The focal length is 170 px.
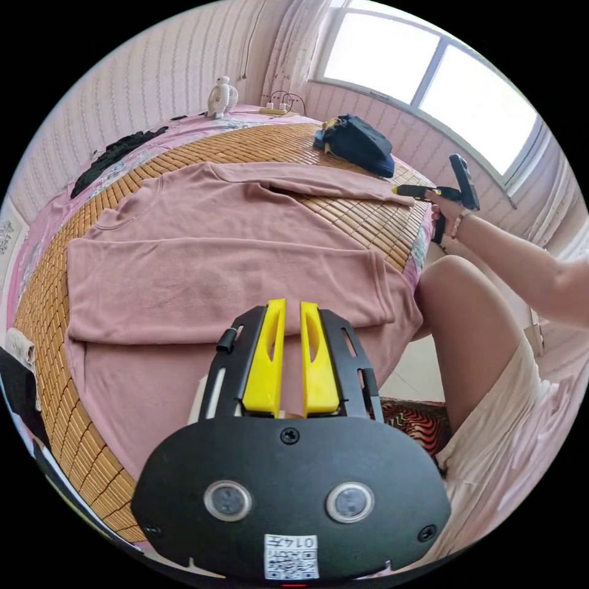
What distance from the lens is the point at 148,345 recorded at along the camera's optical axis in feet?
0.597

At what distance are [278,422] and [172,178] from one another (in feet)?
1.852

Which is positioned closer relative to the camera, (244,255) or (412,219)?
(244,255)

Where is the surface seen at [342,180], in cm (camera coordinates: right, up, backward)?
(14.5, 37.2, -45.2)

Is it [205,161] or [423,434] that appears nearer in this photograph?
[423,434]

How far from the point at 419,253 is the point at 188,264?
1.820 feet

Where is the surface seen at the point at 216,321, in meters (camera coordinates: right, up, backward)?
(-0.106, -0.028, -0.217)

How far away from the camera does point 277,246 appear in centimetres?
28.6

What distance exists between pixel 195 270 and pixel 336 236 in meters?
0.262

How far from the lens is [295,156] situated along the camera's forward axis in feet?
1.650

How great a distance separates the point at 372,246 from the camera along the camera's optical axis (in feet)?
1.154

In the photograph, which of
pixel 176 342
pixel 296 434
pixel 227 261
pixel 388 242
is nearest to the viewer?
pixel 296 434

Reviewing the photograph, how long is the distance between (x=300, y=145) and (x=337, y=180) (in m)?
0.356

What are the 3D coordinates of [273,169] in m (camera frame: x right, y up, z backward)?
(-0.066, 0.379, -0.418)

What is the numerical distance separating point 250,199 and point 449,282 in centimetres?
47.2

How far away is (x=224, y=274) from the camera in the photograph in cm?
24.7

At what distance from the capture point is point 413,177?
2.411 feet

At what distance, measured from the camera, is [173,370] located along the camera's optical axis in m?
0.179

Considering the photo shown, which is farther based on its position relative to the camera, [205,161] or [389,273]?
[205,161]

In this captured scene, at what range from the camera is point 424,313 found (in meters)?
0.349

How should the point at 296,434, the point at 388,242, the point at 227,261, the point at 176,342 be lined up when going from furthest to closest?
the point at 388,242 > the point at 227,261 > the point at 176,342 > the point at 296,434

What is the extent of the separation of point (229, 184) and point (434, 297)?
0.551m

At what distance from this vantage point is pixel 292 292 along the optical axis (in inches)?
10.08
